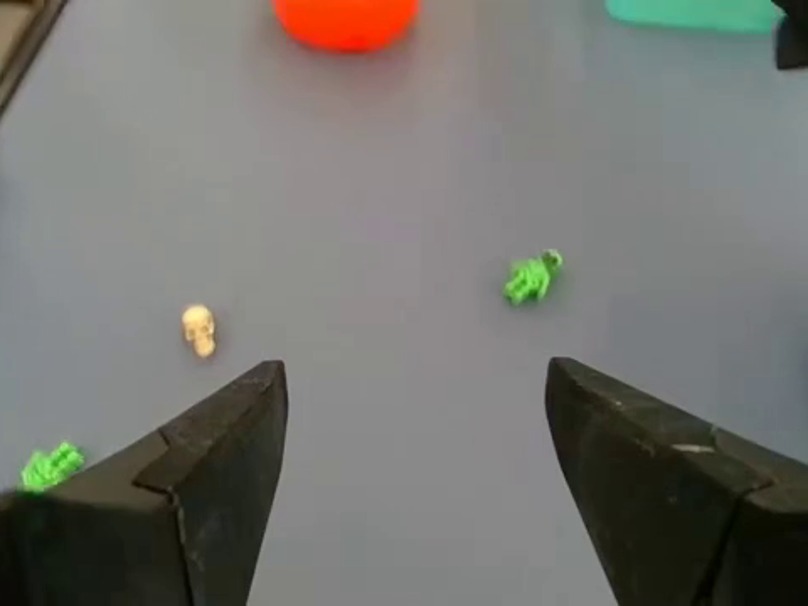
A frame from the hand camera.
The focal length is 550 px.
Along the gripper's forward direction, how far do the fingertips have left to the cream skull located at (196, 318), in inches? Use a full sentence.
The axial distance from the jaws to the cream skull located at (196, 318) is 5.7 inches.
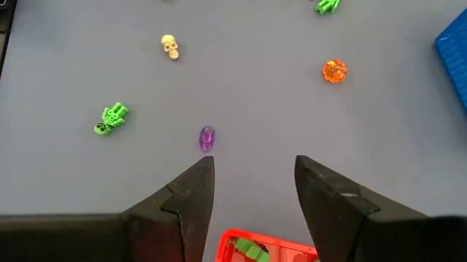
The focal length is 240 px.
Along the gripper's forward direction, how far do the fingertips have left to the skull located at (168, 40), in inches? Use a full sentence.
The axial distance from the jaws to the skull located at (168, 40) is 6.2 inches.
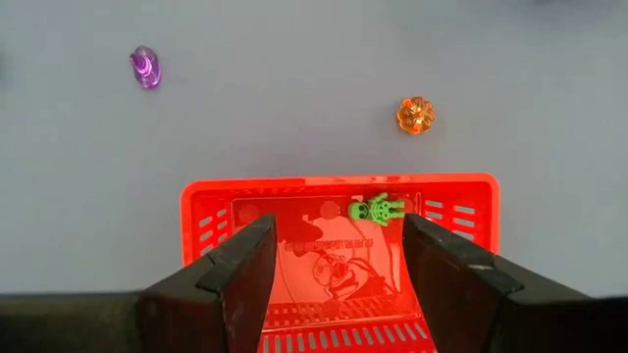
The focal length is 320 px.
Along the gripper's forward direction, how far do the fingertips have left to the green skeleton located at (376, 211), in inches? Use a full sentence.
The axial distance from the jaws to the green skeleton located at (376, 211) is 3.2 inches.
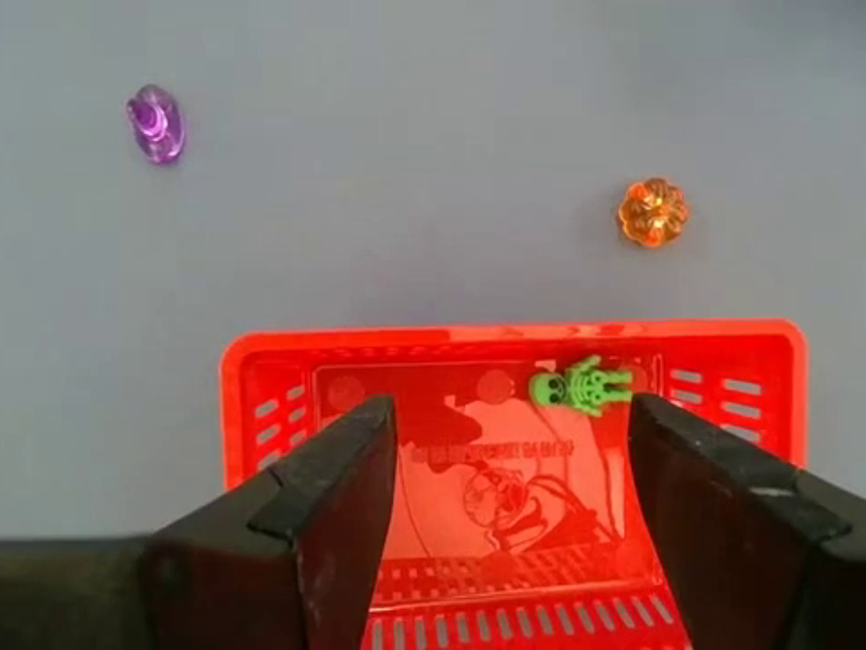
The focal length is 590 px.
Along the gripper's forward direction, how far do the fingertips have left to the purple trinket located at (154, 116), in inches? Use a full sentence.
The axial distance from the jaws to the purple trinket located at (154, 116) is 3.8 inches.
